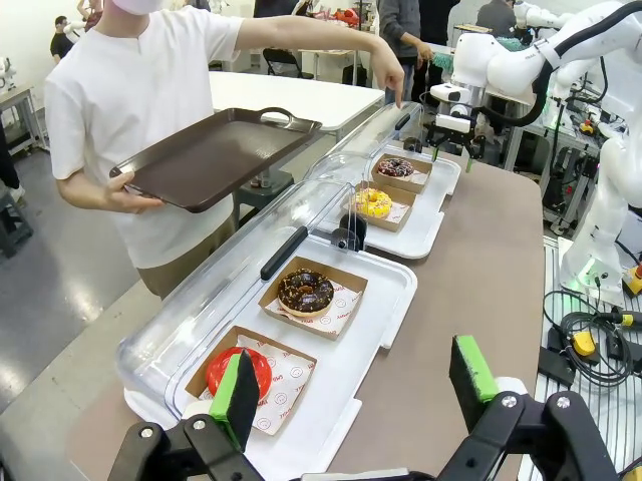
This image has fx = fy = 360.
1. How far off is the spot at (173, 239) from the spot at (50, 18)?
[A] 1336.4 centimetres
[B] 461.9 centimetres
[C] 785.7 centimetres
[B]
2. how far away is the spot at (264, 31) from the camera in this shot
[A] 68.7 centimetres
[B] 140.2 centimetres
[A]
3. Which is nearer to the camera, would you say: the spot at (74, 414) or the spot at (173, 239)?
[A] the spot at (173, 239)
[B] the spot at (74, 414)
[A]
